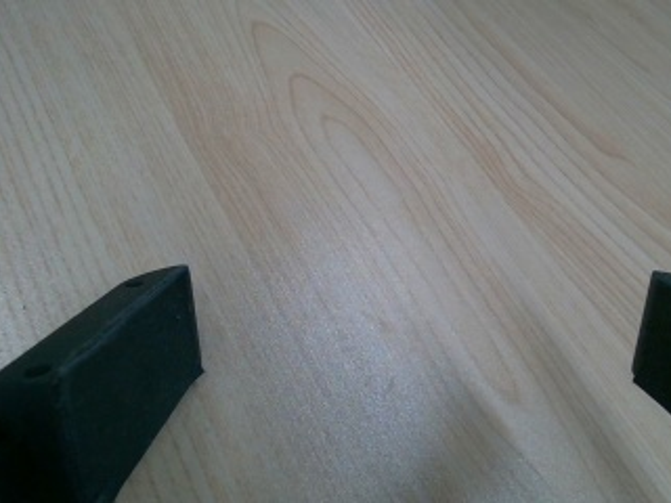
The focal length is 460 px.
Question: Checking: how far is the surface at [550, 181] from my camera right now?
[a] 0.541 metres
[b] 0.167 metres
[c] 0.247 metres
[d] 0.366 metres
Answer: b

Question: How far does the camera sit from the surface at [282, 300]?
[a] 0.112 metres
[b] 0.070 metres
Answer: a

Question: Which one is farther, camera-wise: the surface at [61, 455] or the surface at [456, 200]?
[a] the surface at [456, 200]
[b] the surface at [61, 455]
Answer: a

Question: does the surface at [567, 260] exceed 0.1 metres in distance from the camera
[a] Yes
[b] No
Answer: a

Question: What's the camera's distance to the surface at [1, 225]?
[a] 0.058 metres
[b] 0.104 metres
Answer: b

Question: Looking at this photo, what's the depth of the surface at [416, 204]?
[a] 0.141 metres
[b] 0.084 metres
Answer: a

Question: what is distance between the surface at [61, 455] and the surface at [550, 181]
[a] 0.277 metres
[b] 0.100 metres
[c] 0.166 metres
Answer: c

